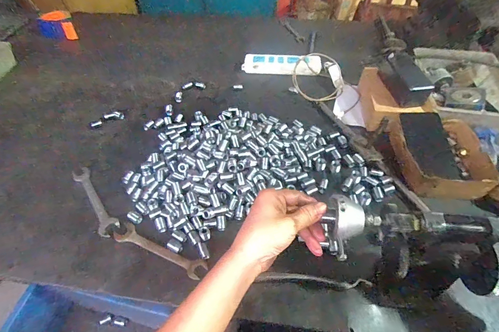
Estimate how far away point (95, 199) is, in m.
0.57
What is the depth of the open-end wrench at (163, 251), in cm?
50.3
